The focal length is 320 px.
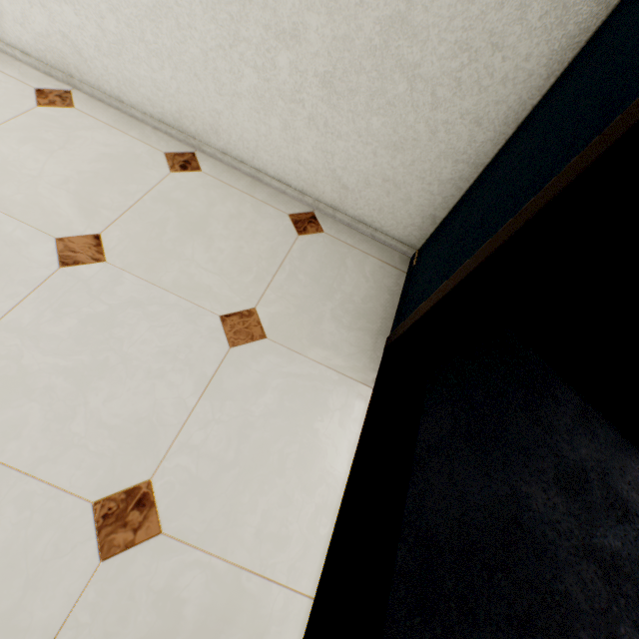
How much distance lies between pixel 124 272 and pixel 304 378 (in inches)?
34.9

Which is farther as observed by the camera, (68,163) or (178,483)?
(68,163)

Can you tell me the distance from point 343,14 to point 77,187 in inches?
53.4

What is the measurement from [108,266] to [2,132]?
3.05 feet

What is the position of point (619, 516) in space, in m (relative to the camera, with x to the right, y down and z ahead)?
(1.36, 0.89, 1.45)

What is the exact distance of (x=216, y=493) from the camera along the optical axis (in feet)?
3.50

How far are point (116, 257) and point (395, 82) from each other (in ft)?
4.47

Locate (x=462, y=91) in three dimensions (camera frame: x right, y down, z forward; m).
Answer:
(0.55, -0.87, 1.22)

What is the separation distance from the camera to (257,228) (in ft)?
5.50

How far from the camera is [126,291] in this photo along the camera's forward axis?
1.32 m

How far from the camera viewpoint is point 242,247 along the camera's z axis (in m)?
1.59

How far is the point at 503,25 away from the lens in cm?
105

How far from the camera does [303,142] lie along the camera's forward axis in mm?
1594

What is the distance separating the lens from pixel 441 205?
1.60m

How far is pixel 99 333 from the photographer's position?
1.21 m

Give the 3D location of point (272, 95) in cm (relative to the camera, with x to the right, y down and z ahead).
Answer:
(-22, -103, 147)

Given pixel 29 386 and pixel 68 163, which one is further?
pixel 68 163

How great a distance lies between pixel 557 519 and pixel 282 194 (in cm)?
206

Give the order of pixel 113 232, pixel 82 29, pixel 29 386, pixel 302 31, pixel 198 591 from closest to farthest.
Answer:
pixel 198 591 → pixel 29 386 → pixel 302 31 → pixel 113 232 → pixel 82 29

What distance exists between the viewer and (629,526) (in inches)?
56.6

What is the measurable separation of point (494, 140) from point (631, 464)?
1.72 m

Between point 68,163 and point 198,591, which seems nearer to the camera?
point 198,591

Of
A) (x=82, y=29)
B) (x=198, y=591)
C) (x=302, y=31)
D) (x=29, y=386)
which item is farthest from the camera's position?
(x=82, y=29)
